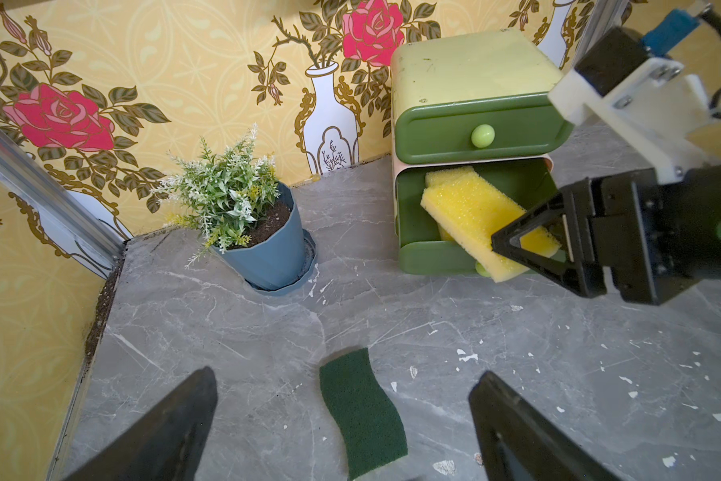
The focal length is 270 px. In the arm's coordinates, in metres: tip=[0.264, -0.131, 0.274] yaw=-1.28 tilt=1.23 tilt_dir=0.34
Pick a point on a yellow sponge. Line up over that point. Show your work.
Yellow sponge: at (466, 204)
Going straight down, the gripper lands at: (371, 463)
Error right in the picture ≈ 0.120 m
Error up in the picture ≈ 0.185 m
Picture right, in the arm's axes = (cos(yaw), sin(yaw)) = (cos(-1.28), sin(-1.28)) = (0.287, -0.958)
Picture up, in the arm's axes = (-sin(yaw), cos(yaw)) = (0.958, 0.287)
Move = error right · picture right + error up · picture up = 0.120 · (0.287, -0.958) + 0.185 · (0.958, 0.287) = (0.212, -0.062) m
New position = tip + move = (0.264, -0.131) + (0.212, -0.062) = (0.476, -0.193) m
Length of the move = √(0.212² + (-0.062)²) = 0.221 m
Lined up to begin with (within 0.02 m)? 0.221 ≥ 0.02, so no
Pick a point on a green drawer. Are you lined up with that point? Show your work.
Green drawer: at (434, 129)
Going straight down, the gripper lands at: (371, 463)
Error right in the picture ≈ 0.092 m
Error up in the picture ≈ 0.232 m
Picture right, in the arm's axes = (cos(yaw), sin(yaw)) = (cos(-1.28), sin(-1.28)) = (0.287, -0.958)
Picture up, in the arm's axes = (-sin(yaw), cos(yaw)) = (0.958, 0.287)
Move = error right · picture right + error up · picture up = 0.092 · (0.287, -0.958) + 0.232 · (0.958, 0.287) = (0.249, -0.022) m
New position = tip + move = (0.264, -0.131) + (0.249, -0.022) = (0.513, -0.153) m
Length of the move = √(0.249² + (-0.022)²) = 0.250 m
Lined up (within 0.02 m)? 0.250 ≥ 0.02, so no
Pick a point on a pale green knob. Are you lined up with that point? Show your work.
Pale green knob: at (482, 136)
Going straight down, the gripper lands at: (371, 463)
Error right in the picture ≈ 0.135 m
Error up in the picture ≈ 0.217 m
Picture right, in the arm's axes = (cos(yaw), sin(yaw)) = (cos(-1.28), sin(-1.28)) = (0.287, -0.958)
Picture up, in the arm's axes = (-sin(yaw), cos(yaw)) = (0.958, 0.287)
Move = error right · picture right + error up · picture up = 0.135 · (0.287, -0.958) + 0.217 · (0.958, 0.287) = (0.247, -0.067) m
New position = tip + move = (0.264, -0.131) + (0.247, -0.067) = (0.511, -0.198) m
Length of the move = √(0.247² + (-0.067)²) = 0.256 m
Lined up (within 0.02 m)? 0.256 ≥ 0.02, so no
